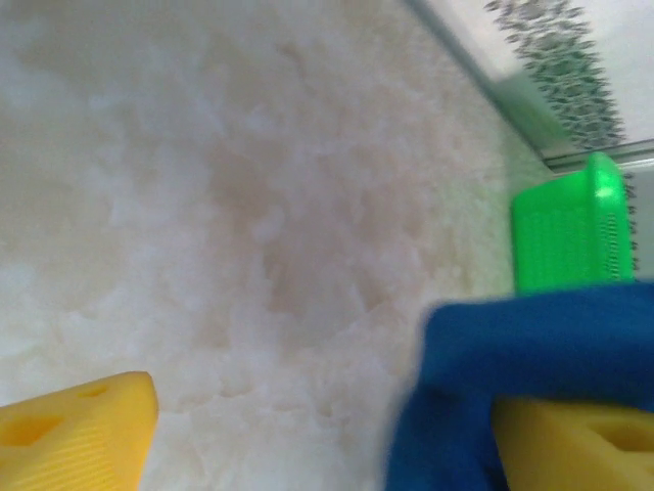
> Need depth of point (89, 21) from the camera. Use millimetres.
~162 mm
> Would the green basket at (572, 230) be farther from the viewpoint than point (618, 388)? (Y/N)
Y
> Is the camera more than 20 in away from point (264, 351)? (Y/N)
N
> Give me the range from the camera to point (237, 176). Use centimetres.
~21.2 cm
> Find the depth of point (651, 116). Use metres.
~0.564 m
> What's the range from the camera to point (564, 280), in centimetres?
~45.8 cm
